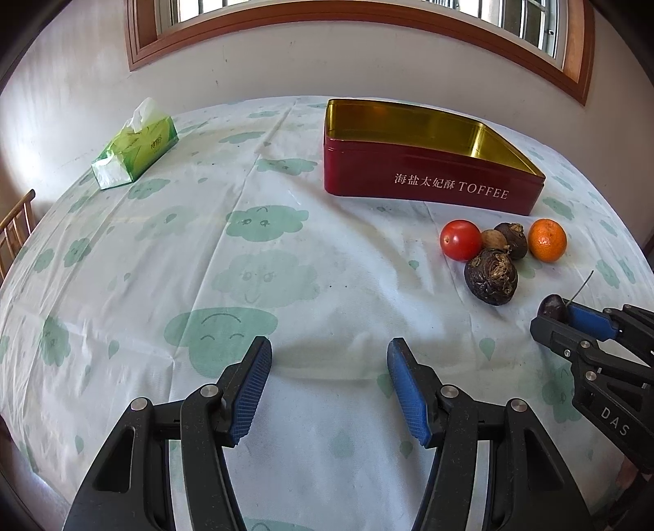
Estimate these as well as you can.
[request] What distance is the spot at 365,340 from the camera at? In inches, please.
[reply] 5.1 inches
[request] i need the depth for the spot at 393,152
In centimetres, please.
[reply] 17.6 centimetres
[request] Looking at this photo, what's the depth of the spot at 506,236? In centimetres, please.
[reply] 16.0 centimetres
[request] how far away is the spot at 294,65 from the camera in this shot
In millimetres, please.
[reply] 496 millimetres
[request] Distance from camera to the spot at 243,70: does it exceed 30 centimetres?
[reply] yes
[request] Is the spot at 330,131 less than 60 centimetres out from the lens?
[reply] yes
